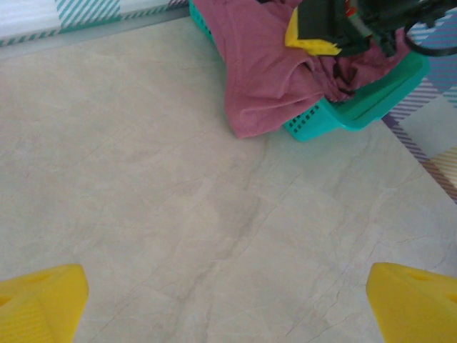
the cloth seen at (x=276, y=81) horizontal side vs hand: right
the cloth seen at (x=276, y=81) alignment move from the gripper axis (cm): 5.9 right, 2.6 up
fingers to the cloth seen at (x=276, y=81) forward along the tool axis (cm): 26.1
